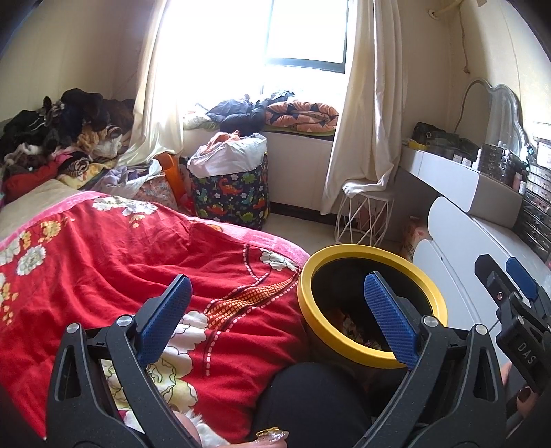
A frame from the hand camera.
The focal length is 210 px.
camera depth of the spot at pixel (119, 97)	59.9in
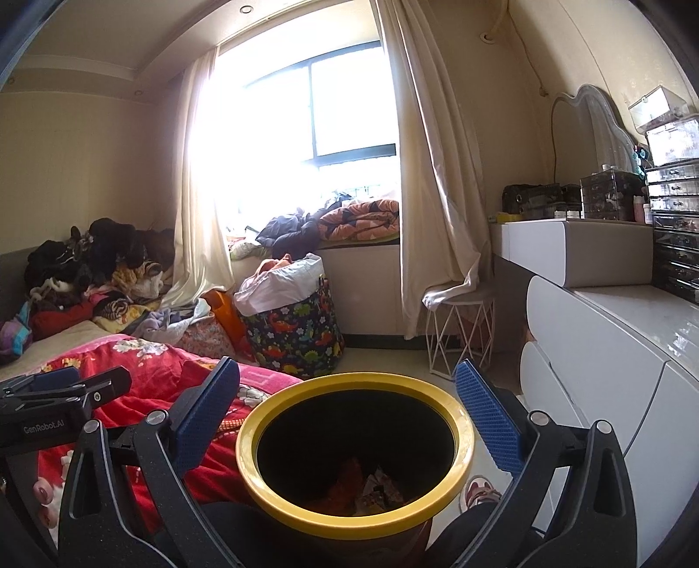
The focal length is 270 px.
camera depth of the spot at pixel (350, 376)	15.8in
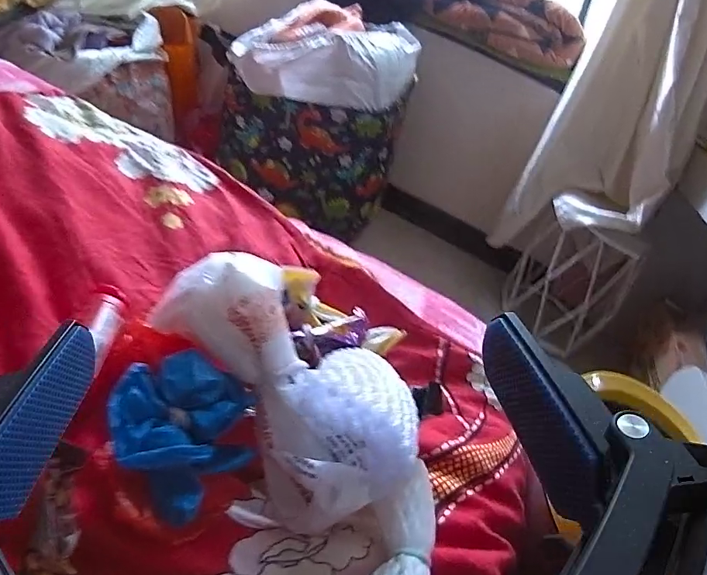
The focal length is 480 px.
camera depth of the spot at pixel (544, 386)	3.6in
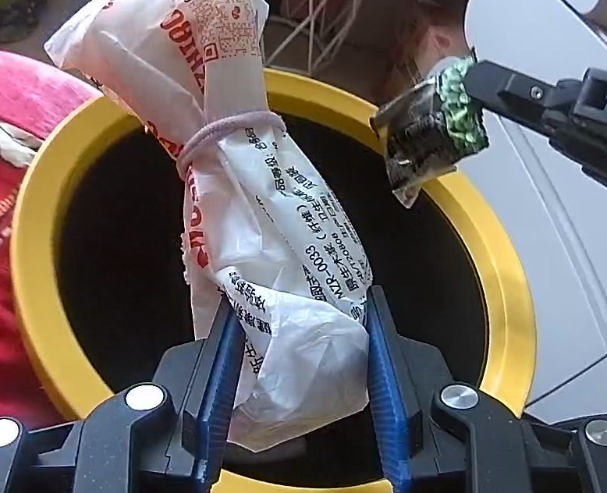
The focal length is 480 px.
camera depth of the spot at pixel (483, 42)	26.6in
